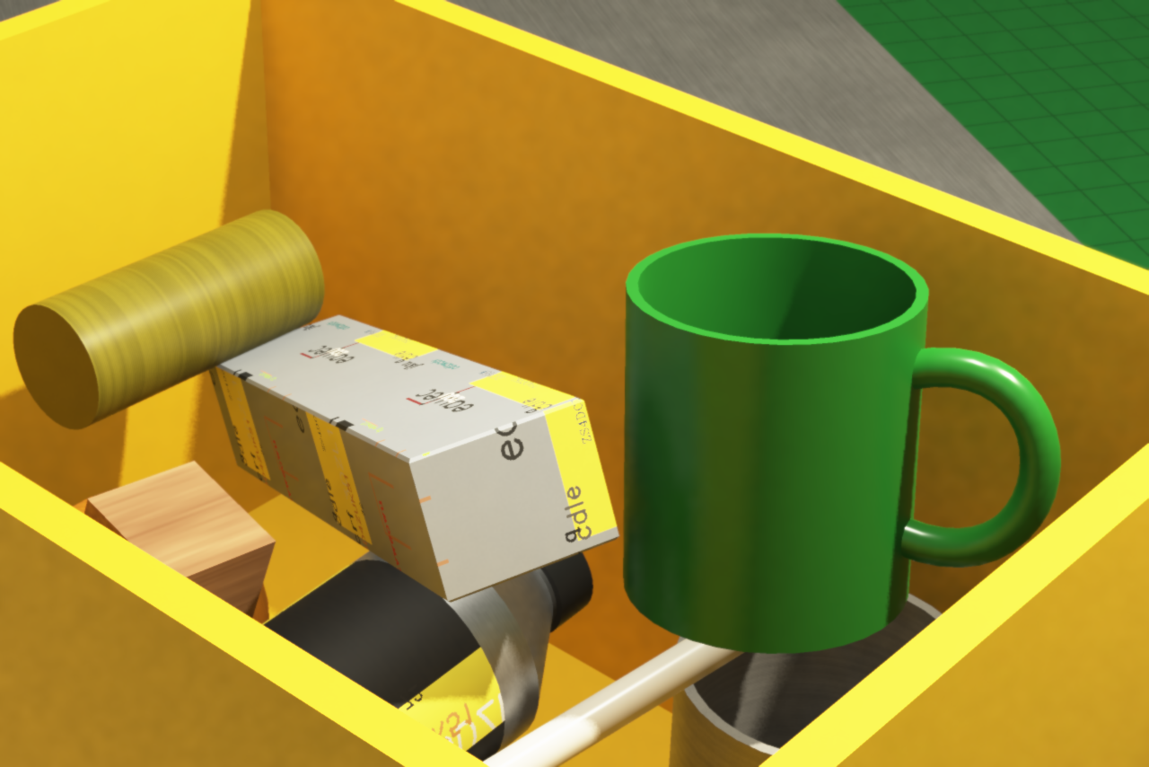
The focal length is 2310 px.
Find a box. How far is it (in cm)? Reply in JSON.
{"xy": [418, 453], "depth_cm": 53.8}
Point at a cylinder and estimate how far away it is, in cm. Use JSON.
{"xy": [167, 318], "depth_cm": 67.3}
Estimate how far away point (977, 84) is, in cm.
270.0
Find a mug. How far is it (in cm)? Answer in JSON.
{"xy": [795, 442], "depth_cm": 55.2}
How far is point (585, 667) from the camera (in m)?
0.787
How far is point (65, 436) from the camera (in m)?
0.768
